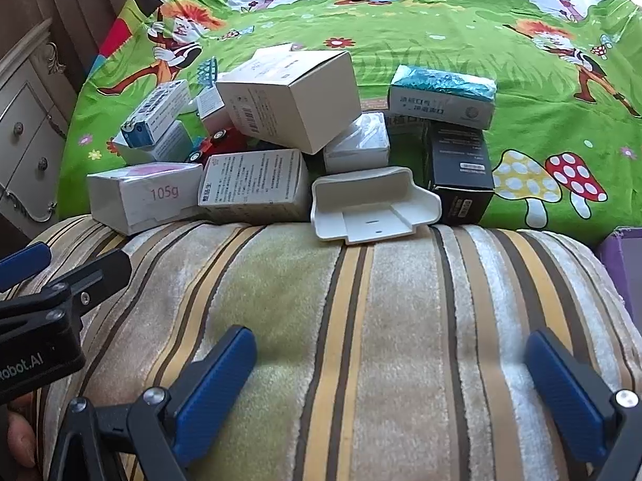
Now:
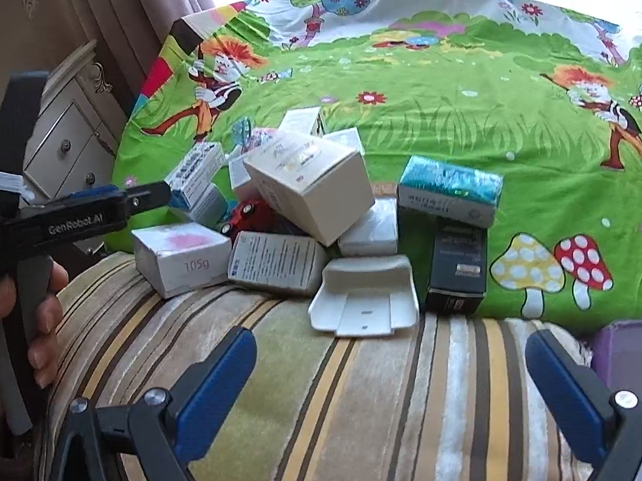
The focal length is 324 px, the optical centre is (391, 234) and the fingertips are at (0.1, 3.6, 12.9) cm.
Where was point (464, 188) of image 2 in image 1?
[459, 87]
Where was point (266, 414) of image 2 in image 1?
[272, 358]
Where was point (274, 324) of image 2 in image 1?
[261, 247]
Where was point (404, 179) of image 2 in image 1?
[396, 83]
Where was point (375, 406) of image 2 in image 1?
[414, 316]
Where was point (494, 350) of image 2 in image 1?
[523, 250]
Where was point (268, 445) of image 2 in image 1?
[281, 391]
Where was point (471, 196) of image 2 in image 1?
[467, 94]
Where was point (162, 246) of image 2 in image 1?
[125, 175]
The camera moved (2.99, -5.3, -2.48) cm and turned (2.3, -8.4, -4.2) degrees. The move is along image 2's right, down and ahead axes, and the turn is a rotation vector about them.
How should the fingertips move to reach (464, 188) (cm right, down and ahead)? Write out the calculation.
Same point in image 1: (459, 87)
Lens distortion: too large to triangulate
Depth ≈ 21.2 cm
Right of the camera ≈ 4.9 cm
Down from the camera ≈ -3.1 cm
Offset = (right, down, depth) − fingertips = (4.9, -3.1, 21.2) − (0.1, 3.6, 12.9) = (4.8, -6.7, 8.3) cm
If I closed now, would that point be between the fingertips? no
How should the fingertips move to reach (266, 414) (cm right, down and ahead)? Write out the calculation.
Same point in image 1: (272, 358)
Lens distortion: too large to triangulate
Depth ≈ 12.8 cm
Right of the camera ≈ -5.9 cm
Down from the camera ≈ 8.6 cm
Offset = (right, down, depth) − fingertips = (-5.9, 8.6, 12.8) − (0.1, 3.6, 12.9) = (-6.0, 5.0, -0.1) cm
If I closed now, would that point be between the fingertips? no
